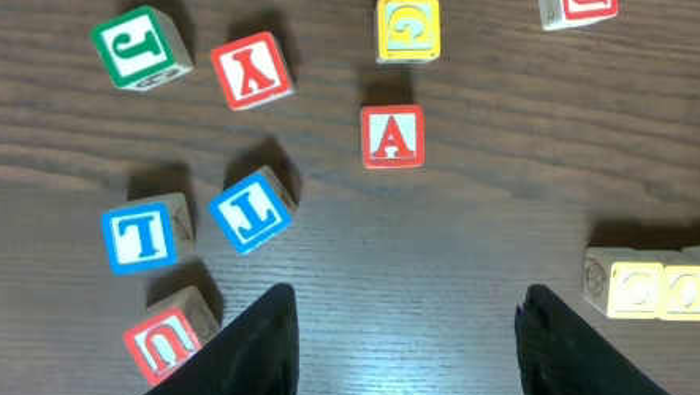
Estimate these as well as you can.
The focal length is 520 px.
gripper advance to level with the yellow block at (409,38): 17 cm
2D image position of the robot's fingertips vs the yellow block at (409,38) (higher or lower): lower
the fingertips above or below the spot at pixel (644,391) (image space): above
